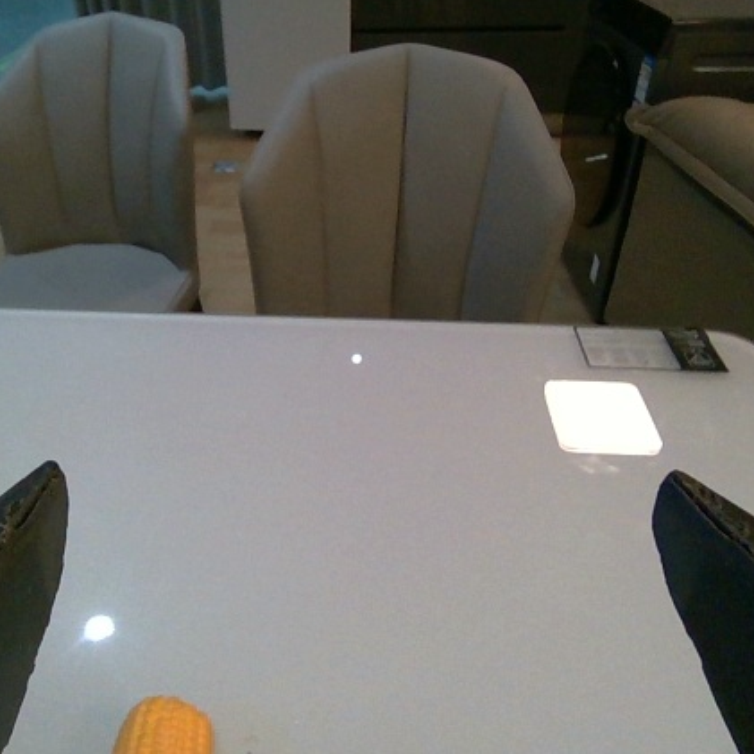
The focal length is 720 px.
Q: Does going left move the gripper toward the corn seen at (163, 726)?
(A) Yes (B) No
A: A
Q: Does pushing the gripper 300 mm ahead make its fingertips overshoot the corn seen at (163, 726)?
(A) Yes (B) No
A: A
